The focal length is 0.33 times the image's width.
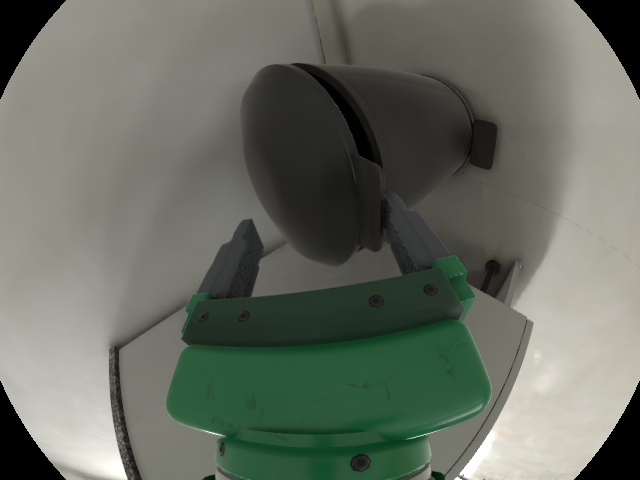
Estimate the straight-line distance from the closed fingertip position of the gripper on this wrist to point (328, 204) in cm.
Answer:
1.5

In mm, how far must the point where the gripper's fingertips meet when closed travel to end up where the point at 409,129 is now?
126

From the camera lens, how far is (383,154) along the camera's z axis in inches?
5.85

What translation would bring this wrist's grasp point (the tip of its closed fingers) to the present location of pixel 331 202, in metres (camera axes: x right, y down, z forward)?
(0.009, -0.014, -0.001)

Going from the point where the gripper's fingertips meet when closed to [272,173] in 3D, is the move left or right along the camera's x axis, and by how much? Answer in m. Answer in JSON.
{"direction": "left", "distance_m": 0.042}

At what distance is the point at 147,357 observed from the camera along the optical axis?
29.9cm

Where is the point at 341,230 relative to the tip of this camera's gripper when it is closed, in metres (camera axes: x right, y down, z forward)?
(0.018, 0.006, 0.015)

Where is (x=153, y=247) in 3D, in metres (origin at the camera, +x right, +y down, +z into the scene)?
(-0.338, 0.015, 0.335)

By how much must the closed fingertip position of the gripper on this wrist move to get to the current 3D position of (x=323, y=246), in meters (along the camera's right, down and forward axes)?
(0.004, 0.019, 0.042)

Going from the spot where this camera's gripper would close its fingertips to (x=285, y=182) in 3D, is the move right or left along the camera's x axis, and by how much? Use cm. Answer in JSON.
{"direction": "left", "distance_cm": 2.8}

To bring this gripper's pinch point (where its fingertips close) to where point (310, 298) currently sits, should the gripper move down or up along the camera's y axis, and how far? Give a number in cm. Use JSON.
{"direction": "down", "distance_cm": 3.2}

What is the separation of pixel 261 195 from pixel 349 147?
143mm

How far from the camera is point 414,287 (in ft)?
0.198

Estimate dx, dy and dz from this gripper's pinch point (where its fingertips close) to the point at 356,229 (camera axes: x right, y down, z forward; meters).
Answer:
(0.030, 0.005, 0.011)

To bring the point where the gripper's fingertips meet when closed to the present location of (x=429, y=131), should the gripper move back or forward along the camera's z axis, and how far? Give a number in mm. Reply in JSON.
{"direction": "forward", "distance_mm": 37}

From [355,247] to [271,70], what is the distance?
0.177 m

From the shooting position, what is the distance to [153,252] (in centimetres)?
33.7

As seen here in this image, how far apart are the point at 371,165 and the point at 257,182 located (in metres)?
0.150

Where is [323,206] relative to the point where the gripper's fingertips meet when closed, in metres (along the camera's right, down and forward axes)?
(0.003, -0.012, 0.005)

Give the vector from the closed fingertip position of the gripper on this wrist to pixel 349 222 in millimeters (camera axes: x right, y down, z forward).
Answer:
(23, 0, 7)
